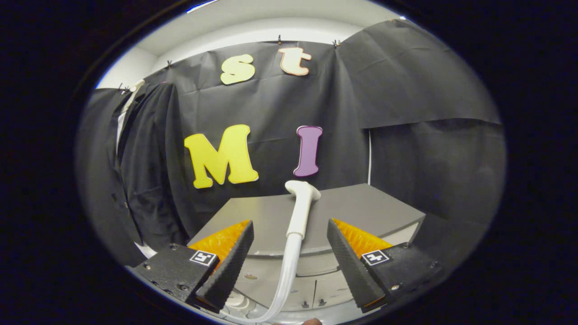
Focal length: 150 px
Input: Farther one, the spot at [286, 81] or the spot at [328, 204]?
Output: the spot at [286, 81]
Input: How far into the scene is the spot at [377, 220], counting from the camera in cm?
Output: ~26.2 cm
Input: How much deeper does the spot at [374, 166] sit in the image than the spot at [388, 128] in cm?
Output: ~14.7 cm
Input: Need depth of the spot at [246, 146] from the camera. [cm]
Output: ~67.2 cm
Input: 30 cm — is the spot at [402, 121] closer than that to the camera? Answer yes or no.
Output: no
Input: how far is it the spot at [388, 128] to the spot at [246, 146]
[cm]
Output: ~68.7 cm
